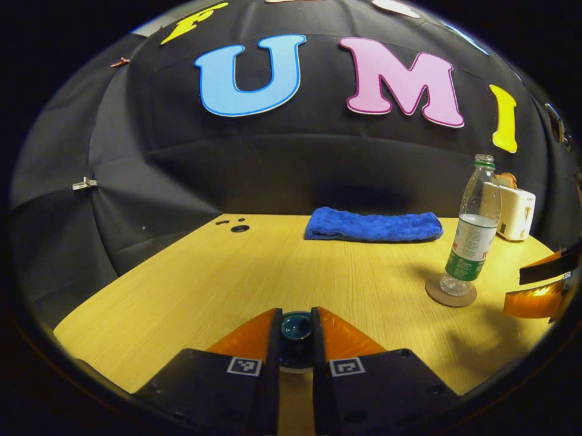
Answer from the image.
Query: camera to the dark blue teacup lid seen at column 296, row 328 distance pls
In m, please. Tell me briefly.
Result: Around 0.115 meters.
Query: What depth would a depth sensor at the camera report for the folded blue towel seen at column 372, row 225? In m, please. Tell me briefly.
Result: Estimated at 0.442 meters.
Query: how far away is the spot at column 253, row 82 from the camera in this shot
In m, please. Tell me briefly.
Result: 0.387 meters from the camera.
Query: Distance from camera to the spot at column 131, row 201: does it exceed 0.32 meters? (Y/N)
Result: Y.
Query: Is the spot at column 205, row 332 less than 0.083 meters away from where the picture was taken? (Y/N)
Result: N.
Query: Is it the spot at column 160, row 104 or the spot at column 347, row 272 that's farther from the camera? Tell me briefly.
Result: The spot at column 160, row 104, by depth.
